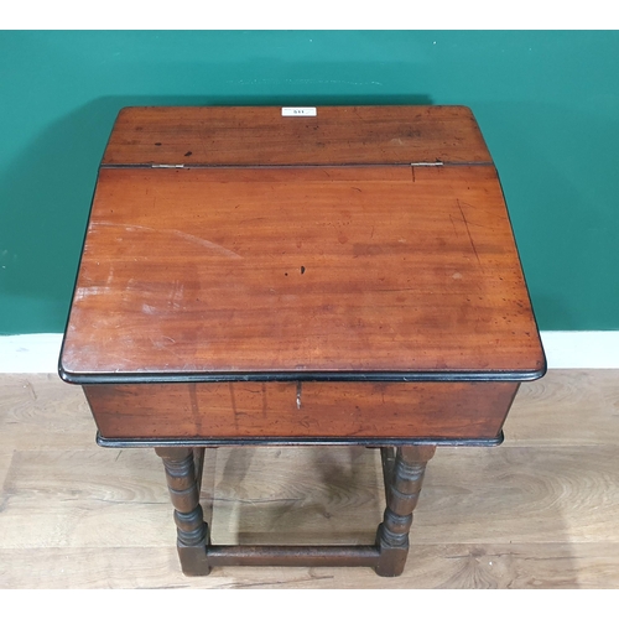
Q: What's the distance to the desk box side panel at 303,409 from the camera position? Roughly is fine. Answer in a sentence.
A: Along the camera's viewing axis, the desk box side panel at 303,409 is 1.3 meters out.
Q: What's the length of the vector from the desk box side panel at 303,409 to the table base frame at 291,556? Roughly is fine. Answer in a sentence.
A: The 3D distance between the desk box side panel at 303,409 and the table base frame at 291,556 comes to 0.4 meters.
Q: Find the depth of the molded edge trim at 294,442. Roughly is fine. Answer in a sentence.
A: In camera coordinates, the molded edge trim at 294,442 has a depth of 1.4 meters.
